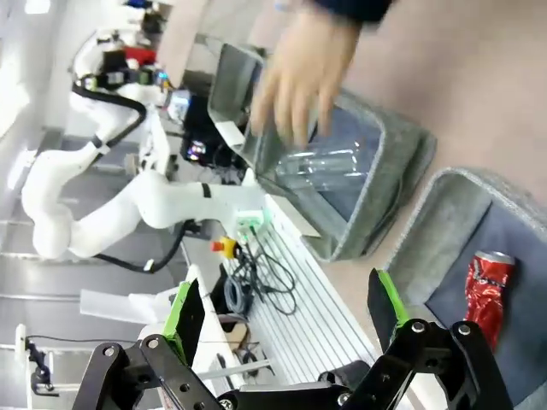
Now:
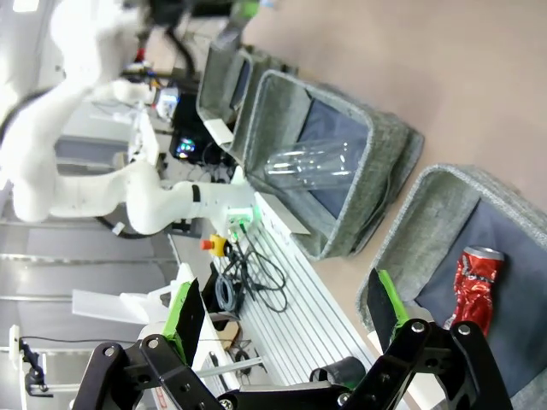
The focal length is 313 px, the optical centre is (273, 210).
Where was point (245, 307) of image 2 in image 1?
[254, 309]
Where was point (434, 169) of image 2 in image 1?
[447, 171]
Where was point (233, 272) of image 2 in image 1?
[243, 273]
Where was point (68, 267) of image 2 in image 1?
[77, 267]
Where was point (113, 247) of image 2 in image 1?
[122, 247]
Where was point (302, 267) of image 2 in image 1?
[312, 270]
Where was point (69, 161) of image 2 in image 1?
hidden
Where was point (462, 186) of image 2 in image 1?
[475, 189]
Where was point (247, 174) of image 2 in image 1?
[258, 176]
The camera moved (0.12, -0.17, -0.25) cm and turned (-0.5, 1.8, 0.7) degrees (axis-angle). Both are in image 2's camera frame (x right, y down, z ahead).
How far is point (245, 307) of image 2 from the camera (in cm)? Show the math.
In image 1: (254, 309)
Lens distortion: small
Corrected for the turn = (254, 309) rotated by (0.5, -1.8, -0.7) degrees = (245, 307)
Parallax in x = 245 - 245 = 0 px, too small to triangulate
Estimated depth ≈ 100.8 cm
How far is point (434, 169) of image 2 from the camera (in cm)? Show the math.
In image 1: (447, 171)
Lens distortion: too large to triangulate
Estimated depth ≈ 27.1 cm
